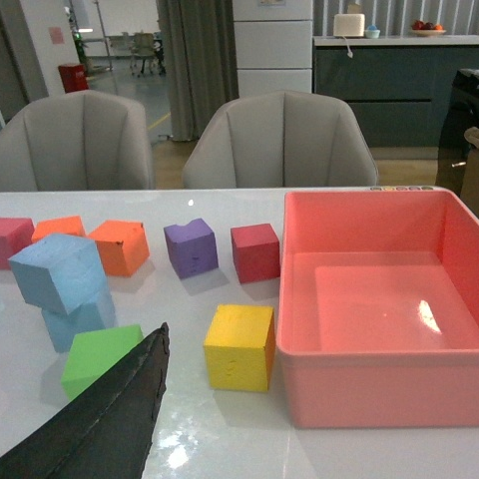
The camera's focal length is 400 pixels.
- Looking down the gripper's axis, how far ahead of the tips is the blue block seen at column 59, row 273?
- around 257 millimeters
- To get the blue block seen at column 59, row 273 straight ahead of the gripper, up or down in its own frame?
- down
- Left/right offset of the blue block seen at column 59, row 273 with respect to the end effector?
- left by 239 millimeters
